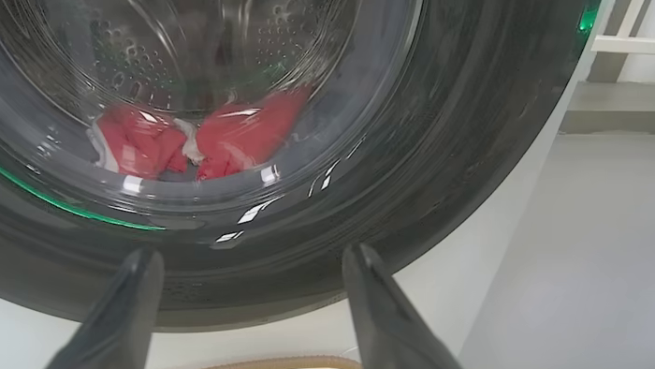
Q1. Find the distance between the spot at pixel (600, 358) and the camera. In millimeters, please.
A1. 719

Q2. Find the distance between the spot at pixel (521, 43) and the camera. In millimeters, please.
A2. 299

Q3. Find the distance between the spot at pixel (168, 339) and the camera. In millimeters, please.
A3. 419

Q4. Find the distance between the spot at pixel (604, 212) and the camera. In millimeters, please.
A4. 1102

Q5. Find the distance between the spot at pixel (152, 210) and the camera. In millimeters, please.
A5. 350

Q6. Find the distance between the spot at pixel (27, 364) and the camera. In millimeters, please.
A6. 393

